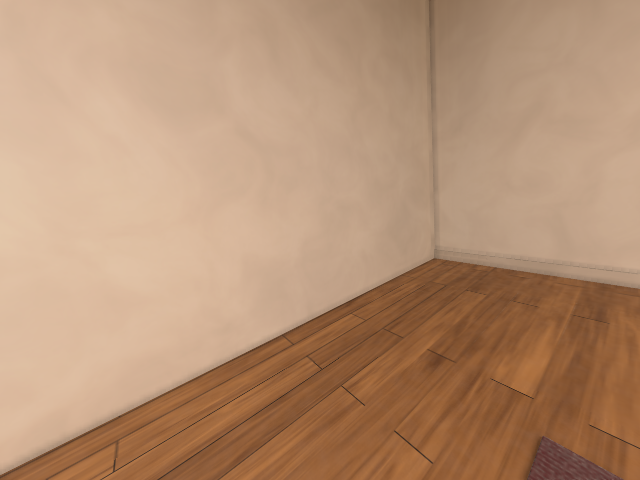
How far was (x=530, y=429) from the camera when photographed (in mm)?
739

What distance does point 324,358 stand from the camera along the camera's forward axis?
45.88 inches

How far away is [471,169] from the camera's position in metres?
2.02

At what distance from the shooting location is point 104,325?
924 millimetres

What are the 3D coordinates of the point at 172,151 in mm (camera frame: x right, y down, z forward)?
(-627, -376, 1008)

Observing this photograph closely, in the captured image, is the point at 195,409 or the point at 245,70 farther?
the point at 245,70

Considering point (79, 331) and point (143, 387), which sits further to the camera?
point (143, 387)

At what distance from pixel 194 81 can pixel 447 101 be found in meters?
2.01

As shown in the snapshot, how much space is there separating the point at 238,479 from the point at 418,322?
42.26 inches

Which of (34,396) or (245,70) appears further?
(245,70)

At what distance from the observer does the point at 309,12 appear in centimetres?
134.1

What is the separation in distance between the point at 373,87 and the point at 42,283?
2.03m

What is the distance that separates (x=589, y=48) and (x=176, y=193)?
8.005ft

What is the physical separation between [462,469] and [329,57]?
1953 mm

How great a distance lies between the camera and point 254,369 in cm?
114.8

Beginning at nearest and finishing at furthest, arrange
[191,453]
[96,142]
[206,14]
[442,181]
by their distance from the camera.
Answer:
[191,453], [96,142], [206,14], [442,181]

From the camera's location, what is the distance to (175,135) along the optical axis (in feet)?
3.31

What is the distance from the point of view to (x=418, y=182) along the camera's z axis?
2.15 meters

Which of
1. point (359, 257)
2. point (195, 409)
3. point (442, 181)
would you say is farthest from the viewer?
point (442, 181)

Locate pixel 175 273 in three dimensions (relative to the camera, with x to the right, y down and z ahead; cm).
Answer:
(-64.2, 14.9, 105.4)

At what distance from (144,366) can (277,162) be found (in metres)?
1.13

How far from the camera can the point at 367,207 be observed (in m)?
1.77

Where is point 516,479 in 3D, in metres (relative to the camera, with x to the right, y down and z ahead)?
(0.518, 0.631, 0.625)
